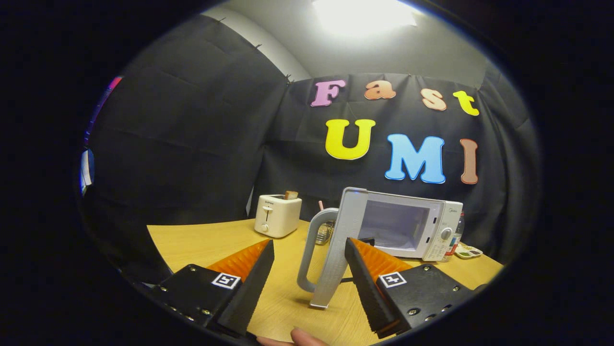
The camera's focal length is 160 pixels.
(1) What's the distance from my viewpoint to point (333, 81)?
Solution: That's 107.5 centimetres.
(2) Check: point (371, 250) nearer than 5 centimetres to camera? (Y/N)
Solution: N
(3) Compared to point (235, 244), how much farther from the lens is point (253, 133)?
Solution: By about 60.7 centimetres.
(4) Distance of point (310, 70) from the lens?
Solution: I'd estimate 206.9 centimetres.
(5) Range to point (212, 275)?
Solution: That's 6.3 centimetres.
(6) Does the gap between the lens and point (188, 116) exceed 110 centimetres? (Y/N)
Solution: N
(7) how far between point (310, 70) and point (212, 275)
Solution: It's about 296.5 centimetres.
